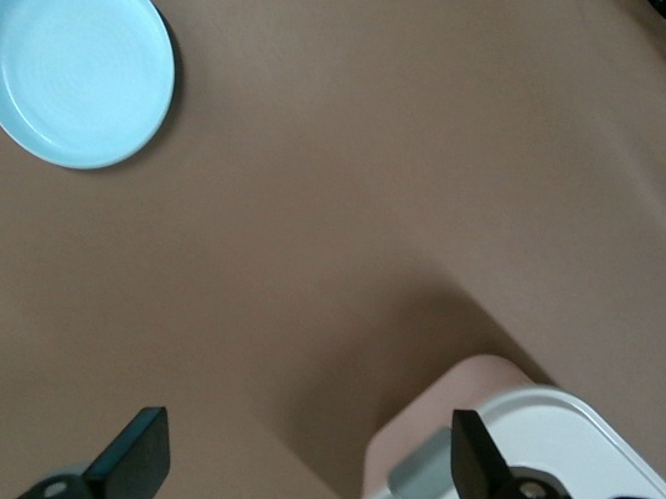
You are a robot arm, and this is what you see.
sensor-to-spot at <466, 195> distance	47 cm
the spot at <106, 3> camera depth	45 cm
spatial distance the spot at <106, 3> to the spot at <466, 195>	38 cm
camera-to-spot at <418, 275> distance	49 cm
